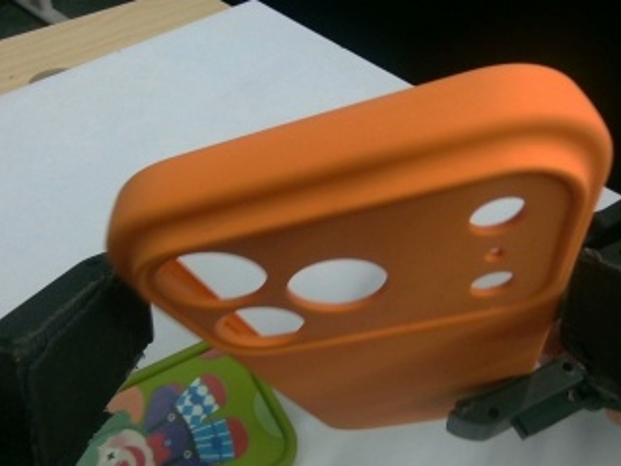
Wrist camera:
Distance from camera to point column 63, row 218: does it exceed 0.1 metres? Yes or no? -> yes
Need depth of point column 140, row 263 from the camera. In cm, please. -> around 6.6 centimetres
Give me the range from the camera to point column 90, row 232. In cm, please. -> around 25.9 centimetres
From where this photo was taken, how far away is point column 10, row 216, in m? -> around 0.254 metres
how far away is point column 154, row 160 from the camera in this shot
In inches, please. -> around 12.1 inches
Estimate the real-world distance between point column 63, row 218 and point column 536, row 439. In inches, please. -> around 12.3 inches
